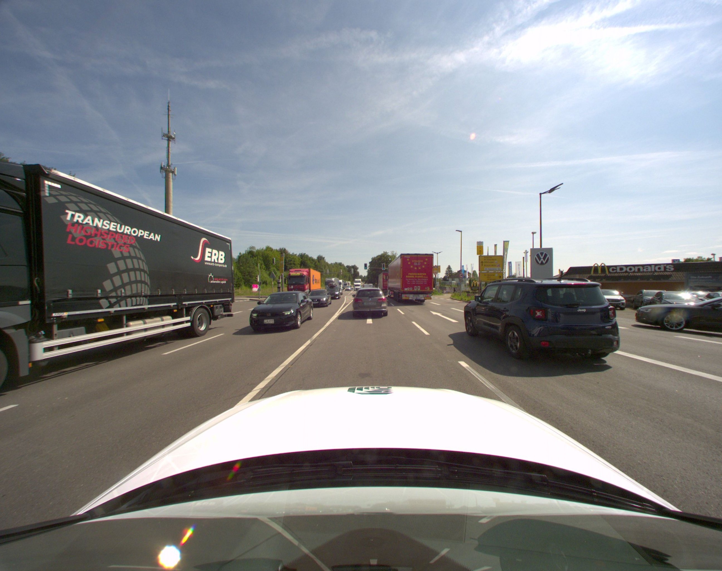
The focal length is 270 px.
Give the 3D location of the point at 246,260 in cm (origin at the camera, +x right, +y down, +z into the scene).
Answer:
(-2683, -514, 6044)

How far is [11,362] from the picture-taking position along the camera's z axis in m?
4.41

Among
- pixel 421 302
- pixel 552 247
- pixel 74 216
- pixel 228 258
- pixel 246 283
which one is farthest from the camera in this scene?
pixel 246 283

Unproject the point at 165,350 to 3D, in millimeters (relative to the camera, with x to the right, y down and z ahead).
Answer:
(-5601, 1818, 7521)

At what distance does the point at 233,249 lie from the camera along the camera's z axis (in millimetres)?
12291

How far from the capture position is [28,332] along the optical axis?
16.7 feet

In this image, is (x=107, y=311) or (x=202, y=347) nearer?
(x=107, y=311)

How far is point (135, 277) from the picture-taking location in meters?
6.87

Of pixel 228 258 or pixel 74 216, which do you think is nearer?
pixel 74 216

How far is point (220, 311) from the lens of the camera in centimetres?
1112

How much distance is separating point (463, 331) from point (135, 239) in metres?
9.60

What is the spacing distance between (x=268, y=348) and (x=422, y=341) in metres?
4.04

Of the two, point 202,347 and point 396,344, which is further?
point 202,347

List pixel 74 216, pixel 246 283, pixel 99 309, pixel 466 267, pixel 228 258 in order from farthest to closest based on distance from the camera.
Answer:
pixel 466 267, pixel 246 283, pixel 228 258, pixel 99 309, pixel 74 216

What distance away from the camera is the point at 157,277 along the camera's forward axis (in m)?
7.55

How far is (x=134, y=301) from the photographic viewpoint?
6717 mm

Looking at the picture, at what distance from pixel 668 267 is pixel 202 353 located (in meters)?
39.9

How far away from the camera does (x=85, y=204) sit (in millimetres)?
5724

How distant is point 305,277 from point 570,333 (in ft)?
97.4

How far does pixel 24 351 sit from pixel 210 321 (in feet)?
19.1

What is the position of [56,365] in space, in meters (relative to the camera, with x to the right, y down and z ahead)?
(-5.93, 1.55, 5.18)

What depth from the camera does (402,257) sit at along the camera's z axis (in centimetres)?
2101

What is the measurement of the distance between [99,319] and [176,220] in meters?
3.46
